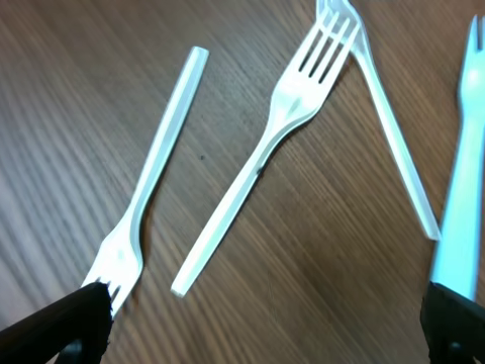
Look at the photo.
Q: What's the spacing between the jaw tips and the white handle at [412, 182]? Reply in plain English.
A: The white handle at [412, 182] is located 4.6 in from the end effector's fingertips.
